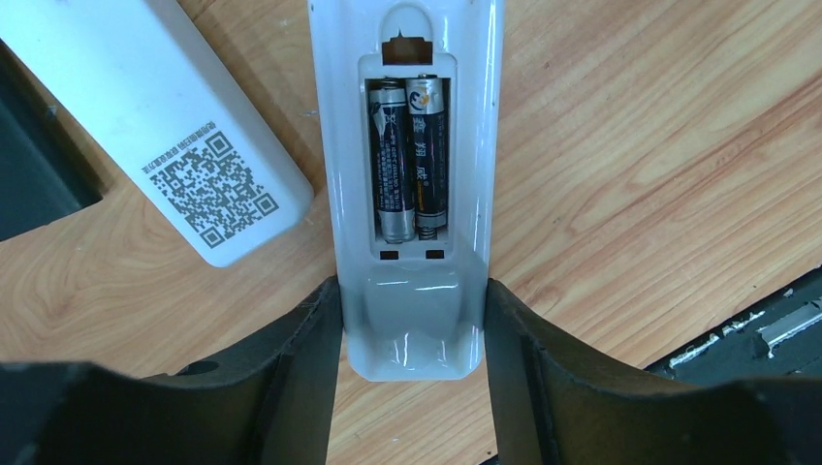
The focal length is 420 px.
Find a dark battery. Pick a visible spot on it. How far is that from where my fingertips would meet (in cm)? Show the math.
Where the fingertips would meet: pixel (414, 285), depth ≈ 14.9 cm
Dark battery: pixel (392, 164), depth ≈ 11.6 cm
Forward = object depth - fingertip depth = 11.6 - 14.9 = -3.3 cm
Right of the fingertips ≈ -0.6 cm
Down from the fingertips ≈ -3.7 cm
Distance = √(forward² + right² + down²) = √((-3.3)² + (-0.6)² + (-3.7)²) = 5.0 cm
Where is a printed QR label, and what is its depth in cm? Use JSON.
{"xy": [204, 179], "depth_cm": 11.4}
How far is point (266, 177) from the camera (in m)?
0.114
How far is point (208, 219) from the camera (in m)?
0.118
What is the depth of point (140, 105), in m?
0.105
